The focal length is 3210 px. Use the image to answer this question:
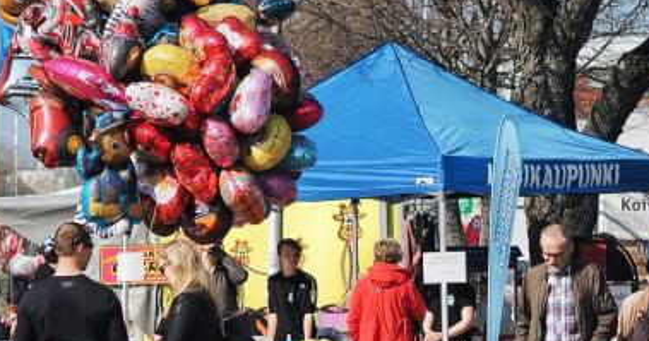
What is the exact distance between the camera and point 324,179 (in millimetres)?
25370

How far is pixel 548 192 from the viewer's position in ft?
82.8

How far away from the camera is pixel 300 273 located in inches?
1084

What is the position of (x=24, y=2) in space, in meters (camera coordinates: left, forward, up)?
(1.55, 16.62, 0.87)

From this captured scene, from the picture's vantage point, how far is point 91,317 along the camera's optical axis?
51.3 feet

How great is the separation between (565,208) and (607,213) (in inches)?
209

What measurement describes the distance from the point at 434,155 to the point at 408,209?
20.7 metres

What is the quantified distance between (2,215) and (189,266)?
64.0ft

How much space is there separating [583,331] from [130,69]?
462cm

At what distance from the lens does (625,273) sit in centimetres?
3205

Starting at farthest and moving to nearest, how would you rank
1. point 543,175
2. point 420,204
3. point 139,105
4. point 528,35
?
point 420,204 > point 528,35 > point 543,175 > point 139,105

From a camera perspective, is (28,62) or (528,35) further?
(528,35)

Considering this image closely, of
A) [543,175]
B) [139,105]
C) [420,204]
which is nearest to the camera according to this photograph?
[139,105]

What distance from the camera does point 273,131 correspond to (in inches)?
664

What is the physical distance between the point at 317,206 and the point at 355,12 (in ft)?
54.0

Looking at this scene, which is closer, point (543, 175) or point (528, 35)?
point (543, 175)

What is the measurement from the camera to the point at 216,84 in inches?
638

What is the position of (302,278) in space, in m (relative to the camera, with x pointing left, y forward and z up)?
(0.19, 27.38, -0.92)

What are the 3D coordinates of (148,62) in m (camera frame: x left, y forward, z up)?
(0.90, 16.32, 0.55)

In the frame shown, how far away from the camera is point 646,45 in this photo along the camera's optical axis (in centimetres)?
3178

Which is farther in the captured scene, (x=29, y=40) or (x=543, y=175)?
(x=543, y=175)

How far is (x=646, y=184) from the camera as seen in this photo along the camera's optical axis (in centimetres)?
2665

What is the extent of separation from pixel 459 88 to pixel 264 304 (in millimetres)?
9358
